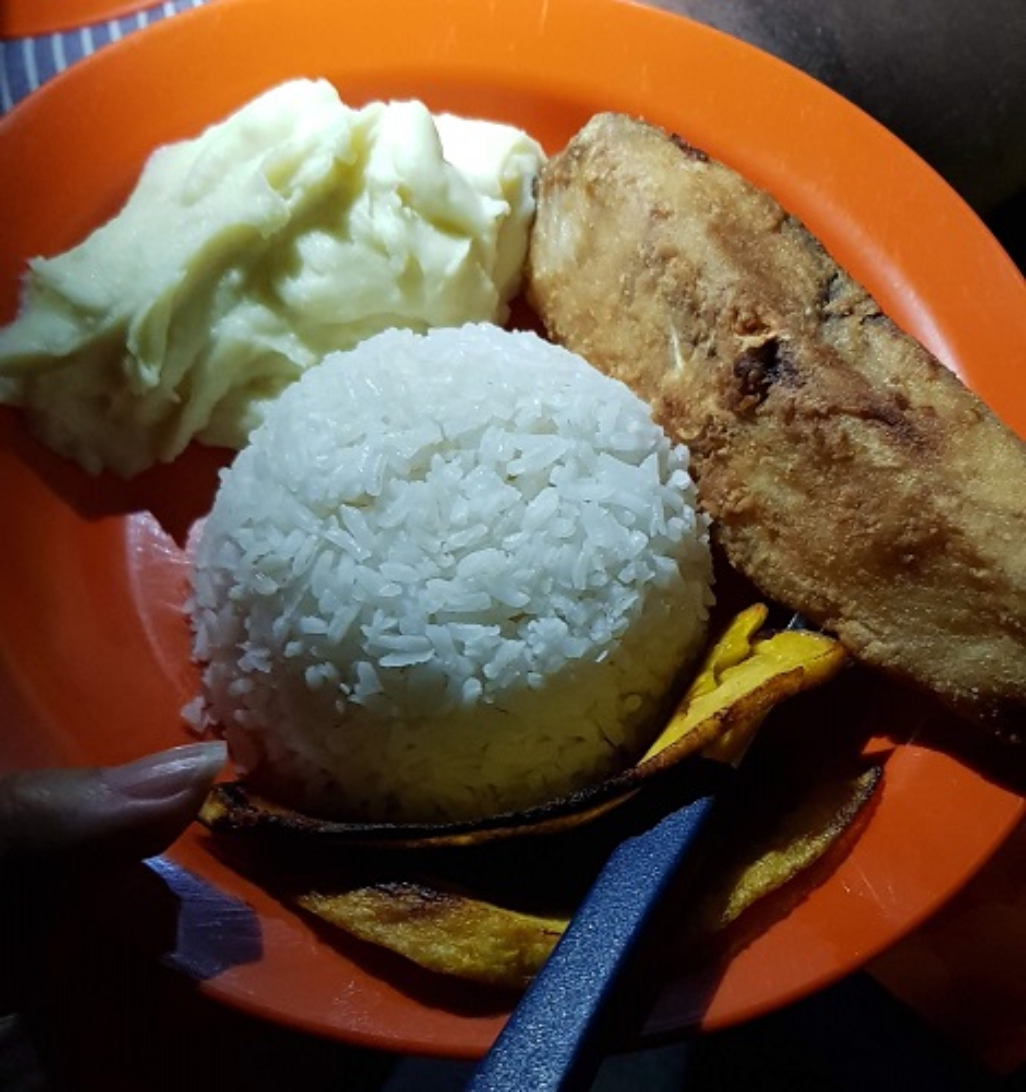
In this picture, how far from the camera is the fried plantain slice located at x=688, y=730? In cm, please. Format: JSON Answer: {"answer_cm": 35.0}
depth of point x=51, y=632
In cm, please. Format: JSON Answer: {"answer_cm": 37.8}
how far away is point x=745, y=647 from the camera in this shot
In cm, please. Format: JSON Answer: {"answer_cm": 37.6}
Report the depth value at point x=605, y=348. In cm, please. Format: JSON Answer: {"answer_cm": 41.0}
